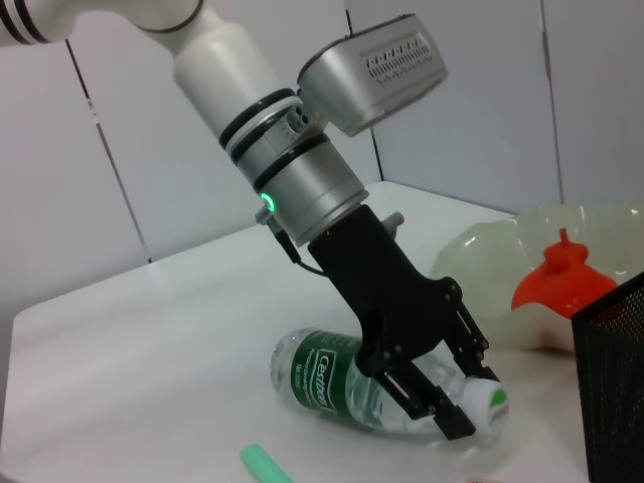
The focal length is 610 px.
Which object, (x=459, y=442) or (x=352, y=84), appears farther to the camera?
(x=459, y=442)

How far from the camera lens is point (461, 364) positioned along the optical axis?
0.383 meters

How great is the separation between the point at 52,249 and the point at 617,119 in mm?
730

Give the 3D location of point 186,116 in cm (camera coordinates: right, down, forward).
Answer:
(-20.5, -18.3, 88.4)

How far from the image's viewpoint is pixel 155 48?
0.843 m

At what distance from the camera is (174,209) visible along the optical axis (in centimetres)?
91.7

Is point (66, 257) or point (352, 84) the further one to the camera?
point (66, 257)

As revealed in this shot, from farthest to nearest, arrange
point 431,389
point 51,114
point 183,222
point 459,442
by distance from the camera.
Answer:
point 183,222, point 51,114, point 459,442, point 431,389

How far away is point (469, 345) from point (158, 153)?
2.086 feet

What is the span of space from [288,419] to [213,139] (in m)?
0.544

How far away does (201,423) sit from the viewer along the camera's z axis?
1.610 ft

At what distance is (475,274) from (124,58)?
566 mm

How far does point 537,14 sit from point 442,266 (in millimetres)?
276

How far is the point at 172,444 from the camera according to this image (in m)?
0.474

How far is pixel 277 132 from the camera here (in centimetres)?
35.8

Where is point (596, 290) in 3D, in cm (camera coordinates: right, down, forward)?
(19.2, 3.4, 44.2)

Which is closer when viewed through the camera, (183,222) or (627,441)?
(627,441)

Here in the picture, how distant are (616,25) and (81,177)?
2.242 feet

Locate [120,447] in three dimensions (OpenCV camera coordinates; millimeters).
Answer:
(-165, 162, 487)

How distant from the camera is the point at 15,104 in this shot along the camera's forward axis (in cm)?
80.1

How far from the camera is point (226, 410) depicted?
500 millimetres

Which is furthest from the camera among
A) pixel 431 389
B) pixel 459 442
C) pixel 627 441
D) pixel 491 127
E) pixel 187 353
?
pixel 491 127

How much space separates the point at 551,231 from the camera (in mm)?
581
